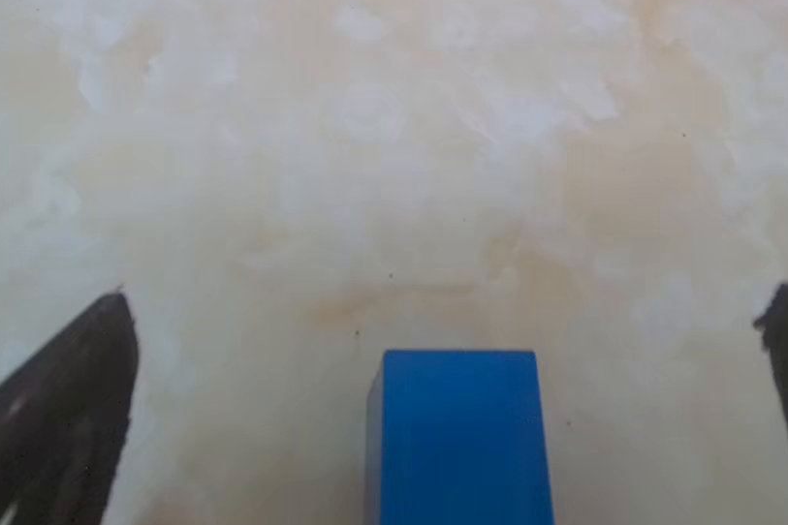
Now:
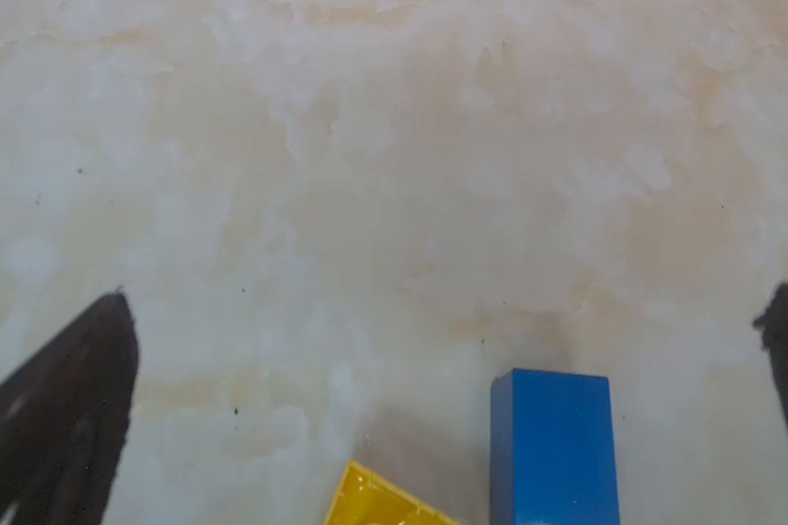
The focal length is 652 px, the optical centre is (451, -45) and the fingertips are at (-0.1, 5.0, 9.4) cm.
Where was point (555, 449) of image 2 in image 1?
[454, 460]
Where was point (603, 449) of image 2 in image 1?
[528, 454]
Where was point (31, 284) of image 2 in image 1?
out of view
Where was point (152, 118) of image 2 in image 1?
out of view
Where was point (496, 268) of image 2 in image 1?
[381, 230]
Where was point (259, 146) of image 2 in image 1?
[37, 90]
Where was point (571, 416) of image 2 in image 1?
[477, 411]
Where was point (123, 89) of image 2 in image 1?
out of view
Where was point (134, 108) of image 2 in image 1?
out of view
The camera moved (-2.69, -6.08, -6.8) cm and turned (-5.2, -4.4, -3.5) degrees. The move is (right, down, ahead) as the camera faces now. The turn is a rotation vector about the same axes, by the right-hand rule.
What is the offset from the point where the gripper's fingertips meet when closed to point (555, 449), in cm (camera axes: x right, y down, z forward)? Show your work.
Match in image 1: (454, 460)
Lens distortion: small
Without the rotation = (454, 460) rotated by (5.2, 4.4, 3.5) degrees = (475, 373)
Shift in x = 475 - 555 = -80 px
Pixels from centre = 475 - 451 = 24 px
Depth = (focal length · move right - pixels from centre · move ahead) / shift = (652 · (-2.69) - 24 · (-6.8)) / (-80) = (-1753.88 - (-163.2)) / (-80) = -1590.68 / (-80) = 19.9 cm
Right of the camera ≈ 3.2 cm
Down from the camera ≈ 14.2 cm
From the fingertips = (right, down, depth) - fingertips = (3.2, 14.2, 19.9) - (-0.1, 5.0, 9.4) = (3.3, 9.2, 10.5) cm
Between the fingers? no
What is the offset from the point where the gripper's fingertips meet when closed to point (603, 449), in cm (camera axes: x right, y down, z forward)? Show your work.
Match in image 1: (528, 454)
Lens distortion: small, but non-square pixels can throw off triangulation
Estimated depth ≈ 19.7 cm
Right of the camera ≈ 4.6 cm
Down from the camera ≈ 14.0 cm
From the fingertips = (right, down, depth) - fingertips = (4.6, 14.0, 19.7) - (-0.1, 5.0, 9.4) = (4.7, 9.0, 10.3) cm
Between the fingers? no
